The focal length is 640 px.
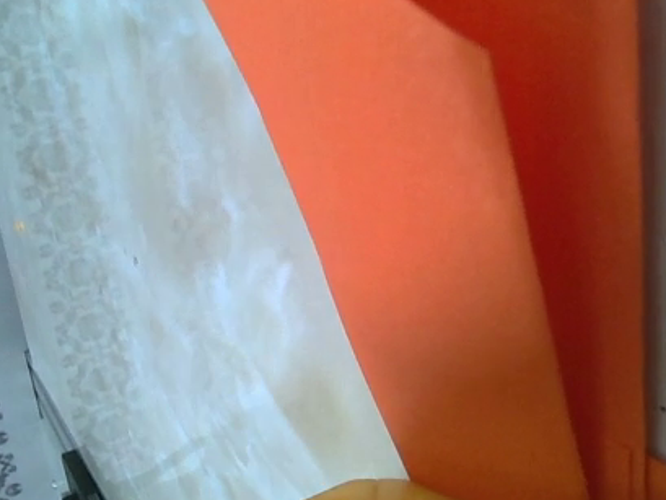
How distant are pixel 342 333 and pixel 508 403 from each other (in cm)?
3.9

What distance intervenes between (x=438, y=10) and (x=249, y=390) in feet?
0.330

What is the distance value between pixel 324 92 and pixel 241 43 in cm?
2.2

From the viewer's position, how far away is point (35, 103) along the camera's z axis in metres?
0.290

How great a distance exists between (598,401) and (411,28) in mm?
42

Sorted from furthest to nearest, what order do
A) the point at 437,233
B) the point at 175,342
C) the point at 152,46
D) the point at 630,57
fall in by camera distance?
the point at 175,342
the point at 152,46
the point at 437,233
the point at 630,57

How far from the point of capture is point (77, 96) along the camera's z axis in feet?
0.718

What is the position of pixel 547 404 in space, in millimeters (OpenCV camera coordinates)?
(22, 16, 63)

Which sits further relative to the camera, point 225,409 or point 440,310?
point 225,409

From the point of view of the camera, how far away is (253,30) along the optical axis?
0.093 m

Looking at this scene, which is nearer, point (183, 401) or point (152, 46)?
point (152, 46)

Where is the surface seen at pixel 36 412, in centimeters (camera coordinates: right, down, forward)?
(-29.8, 16.5, 65.8)

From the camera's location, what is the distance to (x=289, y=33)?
0.086 m

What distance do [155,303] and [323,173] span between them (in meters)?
0.119

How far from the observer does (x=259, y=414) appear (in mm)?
141

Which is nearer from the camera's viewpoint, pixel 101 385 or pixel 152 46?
pixel 152 46

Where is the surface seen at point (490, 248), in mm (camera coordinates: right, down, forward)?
(16, 0, 65)

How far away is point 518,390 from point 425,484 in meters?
0.027

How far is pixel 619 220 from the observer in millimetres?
54

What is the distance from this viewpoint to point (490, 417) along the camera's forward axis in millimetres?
71

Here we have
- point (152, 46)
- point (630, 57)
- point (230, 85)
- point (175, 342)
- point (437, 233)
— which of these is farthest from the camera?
point (175, 342)

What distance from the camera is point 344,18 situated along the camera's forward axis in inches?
2.96

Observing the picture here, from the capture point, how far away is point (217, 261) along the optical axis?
0.466 ft
